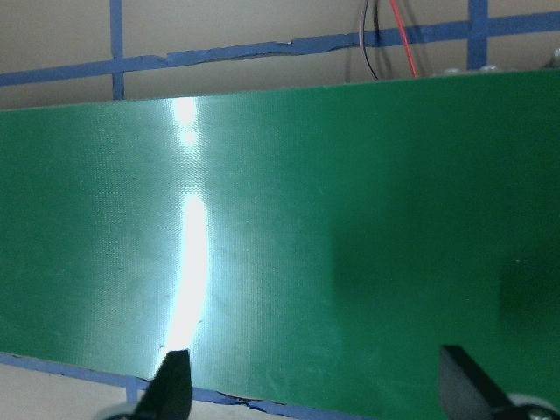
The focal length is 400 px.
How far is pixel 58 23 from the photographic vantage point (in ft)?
1.00

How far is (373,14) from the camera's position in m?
0.24

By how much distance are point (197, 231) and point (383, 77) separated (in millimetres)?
140

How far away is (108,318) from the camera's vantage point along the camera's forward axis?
0.23 metres

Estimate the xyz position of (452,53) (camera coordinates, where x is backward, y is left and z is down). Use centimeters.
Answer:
(-22.6, -9.5, -8.7)

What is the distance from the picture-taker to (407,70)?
0.23 metres

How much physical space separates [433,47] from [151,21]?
0.19 metres

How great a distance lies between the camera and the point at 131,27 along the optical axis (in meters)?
0.29

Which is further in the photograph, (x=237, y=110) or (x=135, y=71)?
(x=135, y=71)

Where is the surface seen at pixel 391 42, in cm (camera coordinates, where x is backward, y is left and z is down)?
(-23.5, -6.3, -9.7)

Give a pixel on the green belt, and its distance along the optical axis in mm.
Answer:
(188, 254), 210 mm

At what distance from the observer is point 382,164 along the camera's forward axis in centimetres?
17.6

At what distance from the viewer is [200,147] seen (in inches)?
7.99

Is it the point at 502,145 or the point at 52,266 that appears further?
the point at 52,266

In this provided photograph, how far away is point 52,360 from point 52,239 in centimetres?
7.2

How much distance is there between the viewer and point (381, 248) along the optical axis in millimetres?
180

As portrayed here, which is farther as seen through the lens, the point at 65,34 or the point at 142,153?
the point at 65,34

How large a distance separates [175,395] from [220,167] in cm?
10.9
